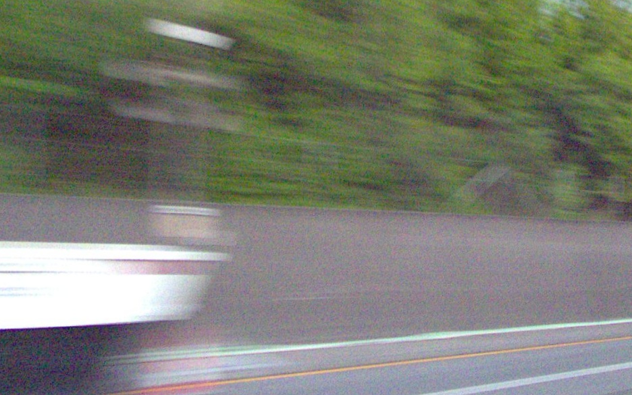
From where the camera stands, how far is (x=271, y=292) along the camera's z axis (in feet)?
34.8

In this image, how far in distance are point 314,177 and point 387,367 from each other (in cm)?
518

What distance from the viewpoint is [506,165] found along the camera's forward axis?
16438 millimetres

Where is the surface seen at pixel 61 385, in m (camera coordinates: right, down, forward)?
(-2.45, 1.78, 6.95)

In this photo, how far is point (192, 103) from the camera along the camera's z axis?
10.7 m

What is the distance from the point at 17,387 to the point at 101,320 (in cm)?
92

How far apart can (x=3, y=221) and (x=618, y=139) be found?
53.4ft

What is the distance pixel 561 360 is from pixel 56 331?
268 inches

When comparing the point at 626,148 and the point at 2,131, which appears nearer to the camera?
the point at 2,131

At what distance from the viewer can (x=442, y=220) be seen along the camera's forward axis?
12612 mm

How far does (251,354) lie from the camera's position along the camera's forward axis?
386 inches

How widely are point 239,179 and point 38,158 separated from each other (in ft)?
12.1

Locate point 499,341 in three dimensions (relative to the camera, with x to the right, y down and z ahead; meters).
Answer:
(3.23, 2.44, 11.37)

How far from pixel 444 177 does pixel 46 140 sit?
8360 mm

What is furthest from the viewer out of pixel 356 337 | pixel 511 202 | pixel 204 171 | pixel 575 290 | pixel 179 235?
pixel 511 202

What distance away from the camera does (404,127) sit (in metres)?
15.5

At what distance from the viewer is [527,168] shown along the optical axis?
788 inches

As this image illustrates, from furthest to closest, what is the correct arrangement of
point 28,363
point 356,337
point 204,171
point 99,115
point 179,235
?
point 204,171
point 99,115
point 356,337
point 179,235
point 28,363

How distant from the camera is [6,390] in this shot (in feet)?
22.2

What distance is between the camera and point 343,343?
1065cm

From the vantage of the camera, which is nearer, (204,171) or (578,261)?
(204,171)

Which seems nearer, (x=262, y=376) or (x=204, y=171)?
(x=262, y=376)

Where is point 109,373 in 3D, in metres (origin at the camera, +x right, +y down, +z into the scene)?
(-2.41, 2.03, 8.39)
